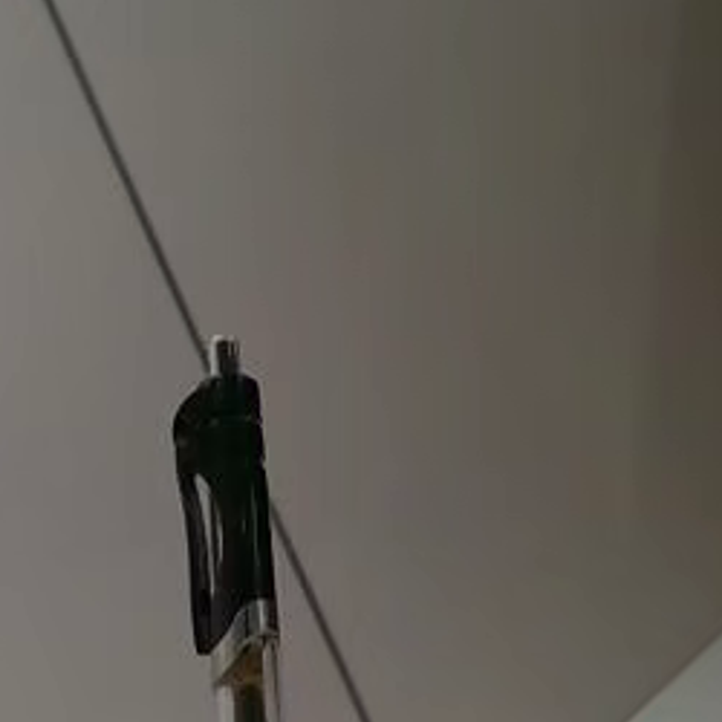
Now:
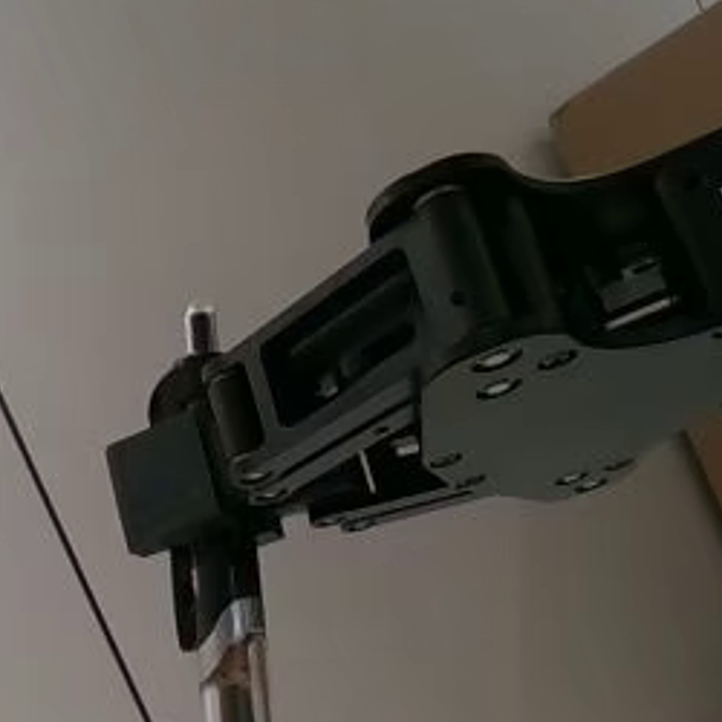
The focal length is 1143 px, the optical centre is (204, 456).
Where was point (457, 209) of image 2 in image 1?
moved
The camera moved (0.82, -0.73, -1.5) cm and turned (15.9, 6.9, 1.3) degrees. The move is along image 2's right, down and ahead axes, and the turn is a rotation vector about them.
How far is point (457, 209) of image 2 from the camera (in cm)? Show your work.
Match in image 1: it moved, so can't triangulate
Depth ≈ 14.2 cm
